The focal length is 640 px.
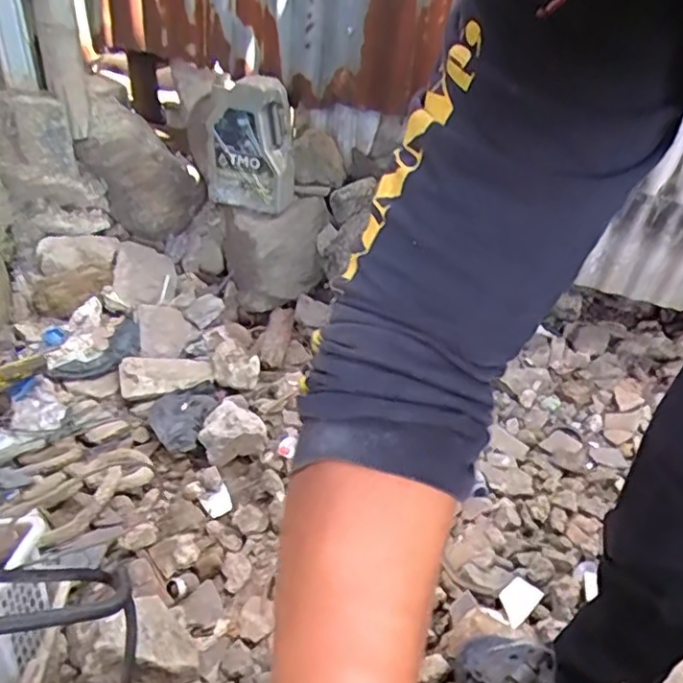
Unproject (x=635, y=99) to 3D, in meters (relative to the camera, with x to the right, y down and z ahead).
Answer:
(0.100, -0.082, 0.216)

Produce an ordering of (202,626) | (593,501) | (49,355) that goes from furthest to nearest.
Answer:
(49,355)
(593,501)
(202,626)

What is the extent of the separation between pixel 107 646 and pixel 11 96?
97.7cm

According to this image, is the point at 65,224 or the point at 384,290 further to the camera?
the point at 65,224

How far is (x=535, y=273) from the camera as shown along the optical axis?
0.815 feet

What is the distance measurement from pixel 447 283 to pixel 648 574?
0.543 meters

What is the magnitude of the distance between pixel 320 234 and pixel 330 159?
20.6 centimetres

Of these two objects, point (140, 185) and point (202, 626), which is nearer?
point (202, 626)

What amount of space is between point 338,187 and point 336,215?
0.091m

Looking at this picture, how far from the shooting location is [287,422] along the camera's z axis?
54.46 inches

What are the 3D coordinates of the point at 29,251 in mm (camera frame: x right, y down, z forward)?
(-707, -203, 1440)

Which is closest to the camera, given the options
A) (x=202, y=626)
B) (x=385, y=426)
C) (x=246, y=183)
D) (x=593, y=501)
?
(x=385, y=426)

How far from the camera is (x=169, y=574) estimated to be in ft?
3.477

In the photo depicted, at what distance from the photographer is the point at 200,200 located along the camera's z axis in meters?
1.738

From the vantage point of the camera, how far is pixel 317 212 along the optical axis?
1686mm

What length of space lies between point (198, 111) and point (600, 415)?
1.245 meters

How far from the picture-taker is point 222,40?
151.0 cm

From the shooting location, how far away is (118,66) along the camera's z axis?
173.0 cm

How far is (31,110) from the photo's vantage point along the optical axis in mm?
1257

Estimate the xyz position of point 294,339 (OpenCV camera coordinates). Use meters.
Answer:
(-0.122, -0.006, 1.630)

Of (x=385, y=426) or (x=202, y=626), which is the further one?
(x=202, y=626)

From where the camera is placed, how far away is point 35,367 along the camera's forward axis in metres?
1.295

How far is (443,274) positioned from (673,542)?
483 mm
